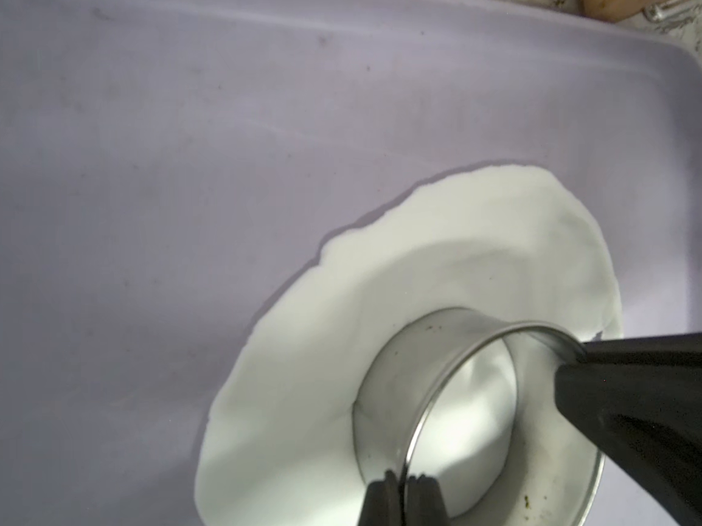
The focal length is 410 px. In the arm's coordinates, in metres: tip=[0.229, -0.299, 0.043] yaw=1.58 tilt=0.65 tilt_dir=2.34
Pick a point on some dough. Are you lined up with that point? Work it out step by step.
Dough: at (491, 242)
Spot straight below the gripper: (360, 457)
Gap right in the picture ≈ 0.052 m
Gap up in the picture ≈ 0.057 m
Picture right, in the arm's axes = (cos(yaw), sin(yaw)) = (cos(1.58), sin(1.58)) = (-0.009, 1.000)
Picture up, in the arm's axes = (-sin(yaw), cos(yaw)) = (-1.000, -0.009)
Move = gap right * picture right + gap up * picture up = 0.052 * (-0.009, 1.000) + 0.057 * (-1.000, -0.009) = (-0.057, 0.051) m
Goal = tip + move = (0.229, -0.299) + (-0.057, 0.051) = (0.172, -0.248) m
Distance to move = sqrt((-0.057)^2 + 0.051^2) = 0.076 m
Lined up (within 0.02 m)? 0.076 >= 0.02, so no
